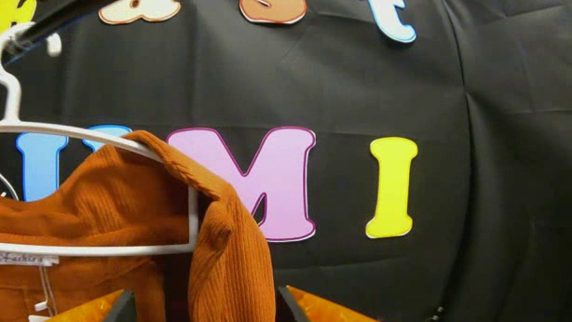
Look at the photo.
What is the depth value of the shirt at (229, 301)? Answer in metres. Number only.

0.155

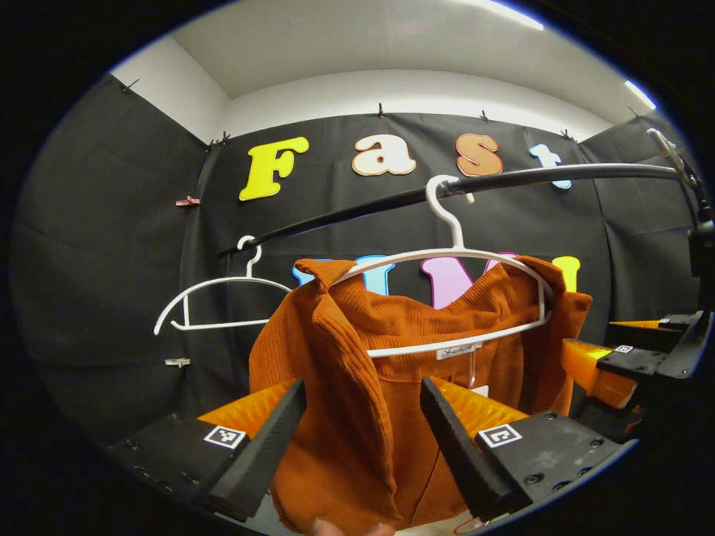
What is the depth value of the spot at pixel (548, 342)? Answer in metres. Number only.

0.212

